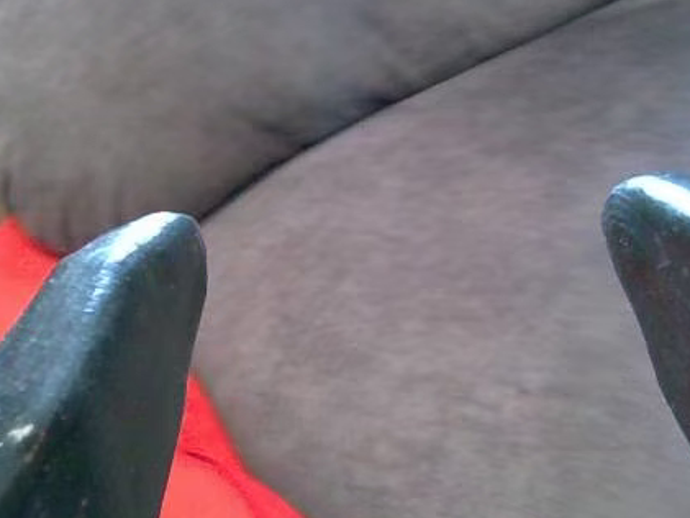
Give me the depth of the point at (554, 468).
21.8 centimetres.

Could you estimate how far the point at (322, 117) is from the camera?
40.3 centimetres.

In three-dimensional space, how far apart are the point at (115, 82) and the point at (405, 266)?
Approximately 18.9 centimetres.

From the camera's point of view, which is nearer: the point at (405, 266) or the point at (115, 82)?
The point at (405, 266) sits closer.

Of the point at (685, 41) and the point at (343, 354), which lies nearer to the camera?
the point at (343, 354)

